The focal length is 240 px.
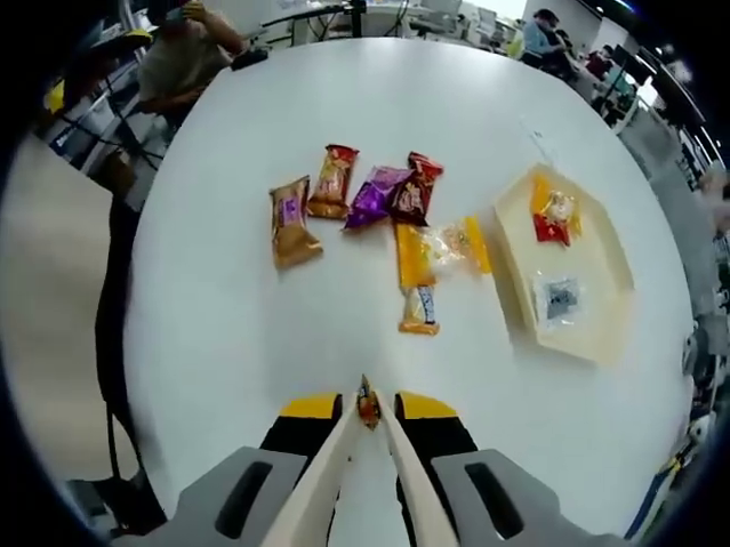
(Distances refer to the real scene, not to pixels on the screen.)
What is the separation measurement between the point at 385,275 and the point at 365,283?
0.66 inches

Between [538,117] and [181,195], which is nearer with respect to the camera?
[181,195]

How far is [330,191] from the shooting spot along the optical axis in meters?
0.196

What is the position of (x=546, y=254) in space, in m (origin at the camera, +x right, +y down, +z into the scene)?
(0.173, -0.020, 0.184)

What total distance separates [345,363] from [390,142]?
224mm

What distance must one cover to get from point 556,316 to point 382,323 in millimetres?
151

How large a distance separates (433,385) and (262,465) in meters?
0.137

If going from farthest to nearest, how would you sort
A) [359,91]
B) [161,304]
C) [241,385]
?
[359,91], [161,304], [241,385]

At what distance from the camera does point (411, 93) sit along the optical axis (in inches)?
11.07

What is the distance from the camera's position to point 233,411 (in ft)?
0.479

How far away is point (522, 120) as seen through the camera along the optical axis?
275mm

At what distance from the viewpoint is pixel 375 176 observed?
0.196 metres

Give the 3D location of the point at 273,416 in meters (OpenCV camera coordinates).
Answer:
(-0.068, 0.105, 0.147)

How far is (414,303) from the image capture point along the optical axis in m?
0.168

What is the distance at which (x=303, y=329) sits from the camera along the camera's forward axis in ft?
0.556

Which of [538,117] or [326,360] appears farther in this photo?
[538,117]

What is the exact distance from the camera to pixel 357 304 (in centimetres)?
17.6

